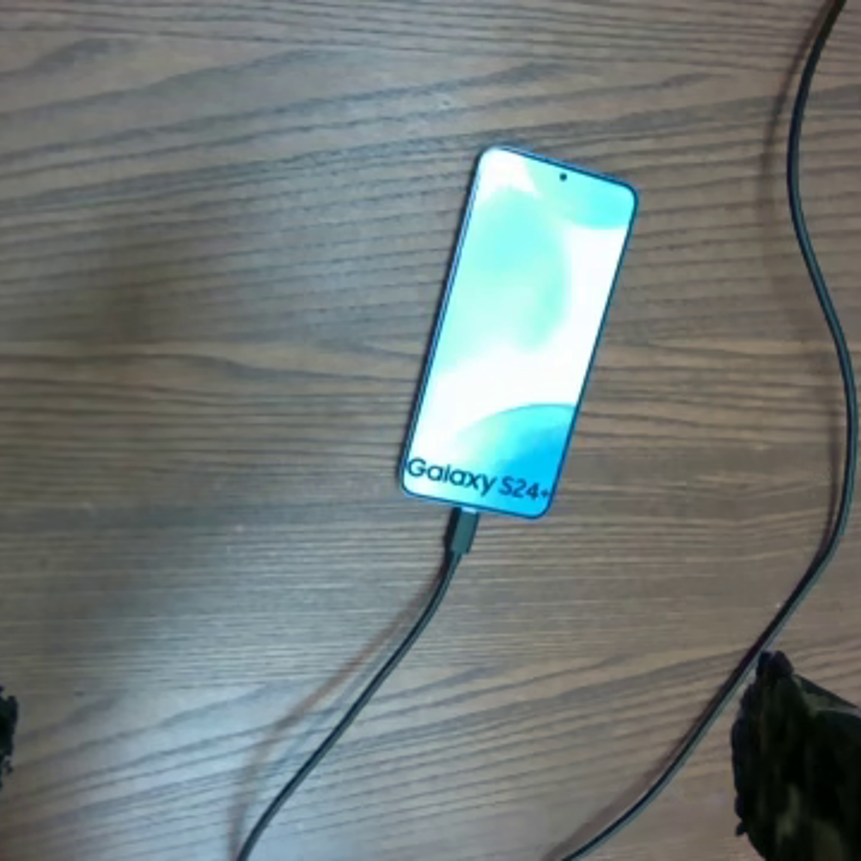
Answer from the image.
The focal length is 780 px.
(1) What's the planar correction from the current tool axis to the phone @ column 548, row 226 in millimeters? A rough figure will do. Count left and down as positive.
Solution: (-73, -3)
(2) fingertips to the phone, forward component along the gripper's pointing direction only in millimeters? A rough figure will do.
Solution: 275
